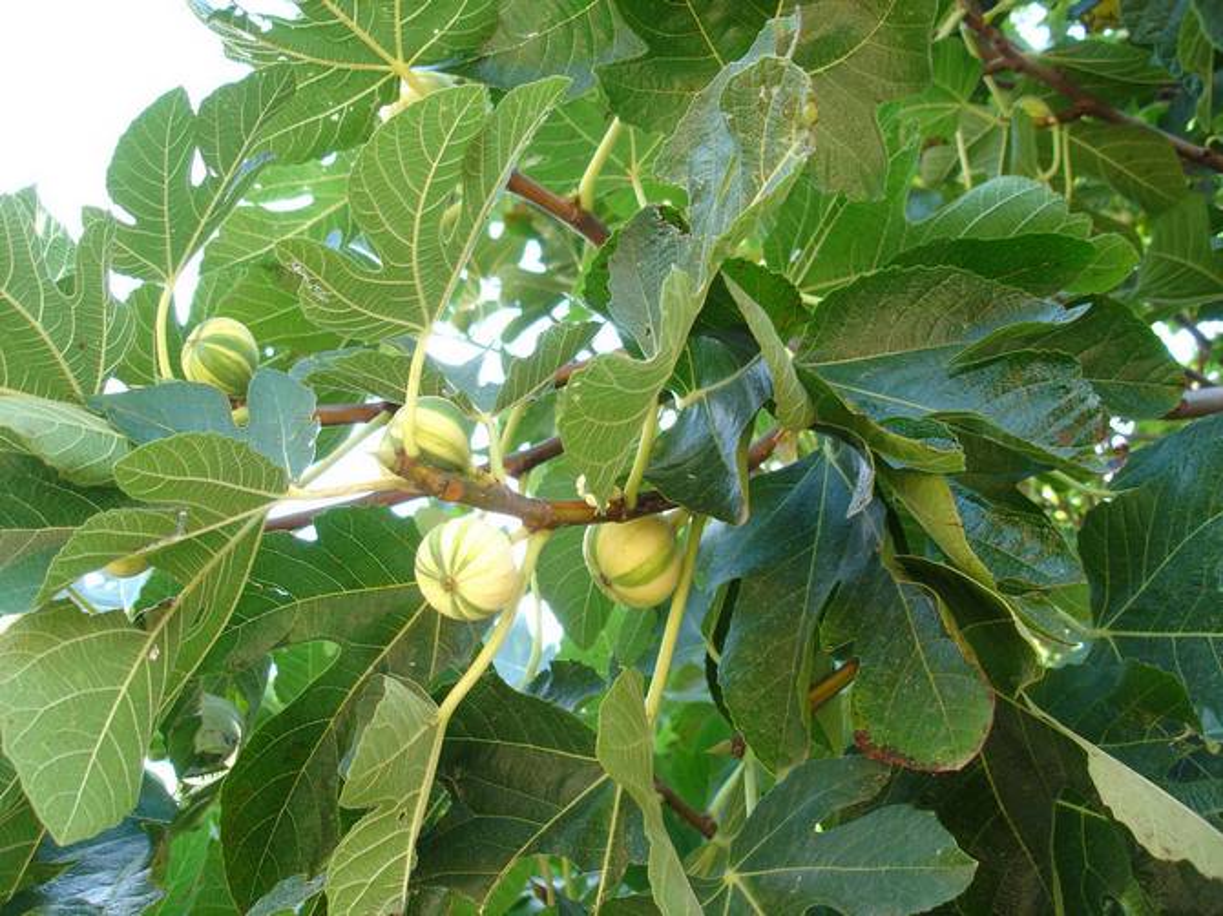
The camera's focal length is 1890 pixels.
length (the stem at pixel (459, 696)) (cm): 14.2
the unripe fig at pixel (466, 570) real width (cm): 3.8
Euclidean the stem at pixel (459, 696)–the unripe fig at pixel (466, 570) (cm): 4.8
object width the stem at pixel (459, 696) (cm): 0.6
